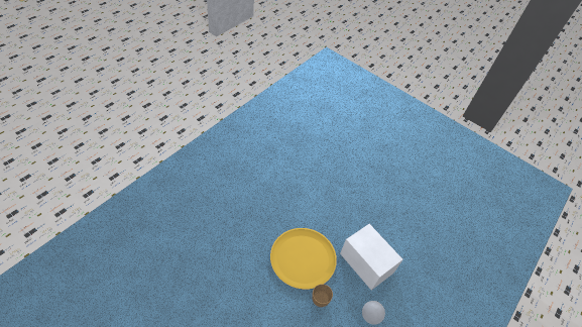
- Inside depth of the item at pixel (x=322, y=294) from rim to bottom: 3.4 cm
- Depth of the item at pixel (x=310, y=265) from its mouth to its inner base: 1.0 cm
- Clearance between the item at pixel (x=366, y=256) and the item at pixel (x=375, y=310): 4.2 cm
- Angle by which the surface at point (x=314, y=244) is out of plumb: 89 degrees
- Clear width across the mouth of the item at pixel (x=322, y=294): 4.9 cm
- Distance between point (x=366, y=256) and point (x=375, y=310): 13.3 cm
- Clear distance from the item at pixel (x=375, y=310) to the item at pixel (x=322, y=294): 8.1 cm
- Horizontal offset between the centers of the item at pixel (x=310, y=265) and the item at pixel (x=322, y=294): 12.0 cm
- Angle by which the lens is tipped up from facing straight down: 39 degrees
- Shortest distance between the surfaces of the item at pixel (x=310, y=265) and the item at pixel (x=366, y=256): 1.6 cm
